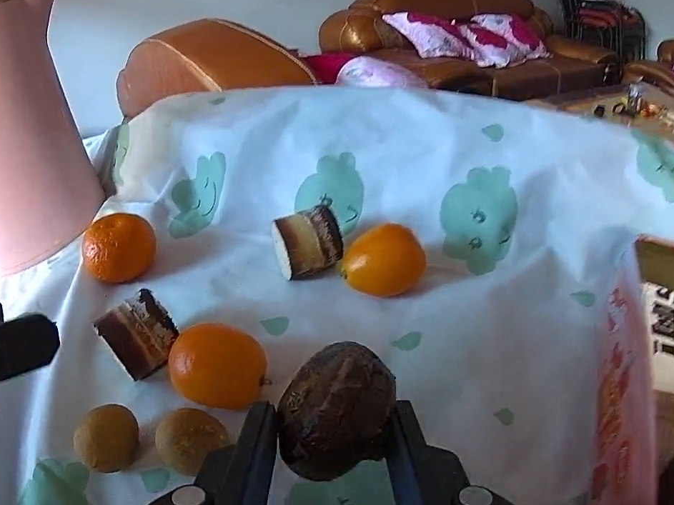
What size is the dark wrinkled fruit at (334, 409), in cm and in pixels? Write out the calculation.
Actual size ~ 3.6 cm
Endpoints: (316, 480), (352, 342)
Size in pixels = sqrt((352 - 316)**2 + (480 - 342)**2) = 143 px
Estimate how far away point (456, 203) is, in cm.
23.4
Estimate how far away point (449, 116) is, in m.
0.243
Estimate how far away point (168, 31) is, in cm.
113.0
